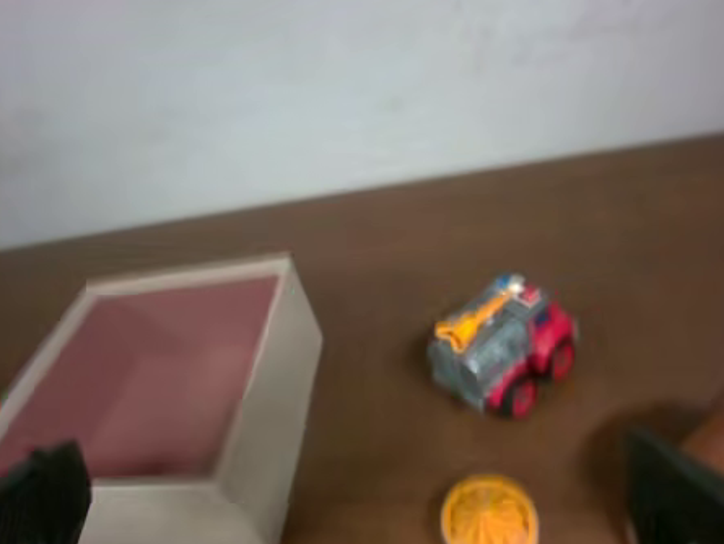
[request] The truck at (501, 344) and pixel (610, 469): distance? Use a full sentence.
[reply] Going straight from the truck at (501, 344) to pixel (610, 469) covers 96 millimetres.
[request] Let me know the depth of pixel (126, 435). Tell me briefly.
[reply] Along the camera's viewing axis, pixel (126, 435) is 430 millimetres out.
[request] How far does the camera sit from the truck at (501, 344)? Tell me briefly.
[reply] The truck at (501, 344) sits 331 millimetres from the camera.
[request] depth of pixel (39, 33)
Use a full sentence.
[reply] From where the picture was taken, pixel (39, 33) is about 583 millimetres away.
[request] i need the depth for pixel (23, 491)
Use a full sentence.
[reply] Relative to the camera, pixel (23, 491) sits at a depth of 74 millimetres.
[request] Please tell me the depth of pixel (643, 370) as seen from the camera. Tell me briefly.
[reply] The z-distance from the camera to pixel (643, 370) is 366 millimetres.
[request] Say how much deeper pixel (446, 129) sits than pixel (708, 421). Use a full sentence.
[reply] Along the optical axis, pixel (446, 129) lies beyond pixel (708, 421) by 337 millimetres.
